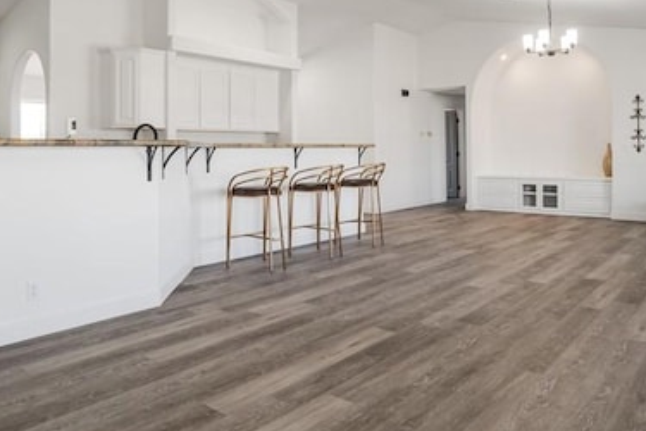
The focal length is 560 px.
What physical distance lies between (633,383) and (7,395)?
2.79m

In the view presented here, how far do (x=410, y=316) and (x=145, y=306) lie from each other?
177cm

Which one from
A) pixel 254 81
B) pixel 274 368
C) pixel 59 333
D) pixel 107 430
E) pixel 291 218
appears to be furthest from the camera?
pixel 254 81

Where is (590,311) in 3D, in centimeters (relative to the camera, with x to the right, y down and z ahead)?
(176, 63, 361)

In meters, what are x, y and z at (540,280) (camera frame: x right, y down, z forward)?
(1.77, 0.52, 4.50)

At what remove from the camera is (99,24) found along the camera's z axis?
6.56 meters

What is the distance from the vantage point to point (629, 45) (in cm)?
782

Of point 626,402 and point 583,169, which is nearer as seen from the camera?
point 626,402

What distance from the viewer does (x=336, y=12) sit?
28.0 ft

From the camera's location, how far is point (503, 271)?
4.84 metres

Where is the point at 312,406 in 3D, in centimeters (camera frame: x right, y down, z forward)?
(-4, 80, 239)

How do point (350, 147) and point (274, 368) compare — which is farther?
point (350, 147)

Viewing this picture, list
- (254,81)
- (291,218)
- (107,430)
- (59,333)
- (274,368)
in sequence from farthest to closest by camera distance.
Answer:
(254,81) → (291,218) → (59,333) → (274,368) → (107,430)

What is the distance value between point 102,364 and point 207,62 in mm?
5270

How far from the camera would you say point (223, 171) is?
5438 mm

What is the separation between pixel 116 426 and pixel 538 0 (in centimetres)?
663

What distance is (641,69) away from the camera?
25.4 ft

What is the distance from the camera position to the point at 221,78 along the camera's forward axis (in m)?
7.57

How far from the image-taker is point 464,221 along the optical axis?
8181mm

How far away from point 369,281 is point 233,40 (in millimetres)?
4930

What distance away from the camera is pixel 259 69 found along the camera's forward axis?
8077 mm

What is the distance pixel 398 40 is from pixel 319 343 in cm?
765

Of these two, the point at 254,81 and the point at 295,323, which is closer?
the point at 295,323
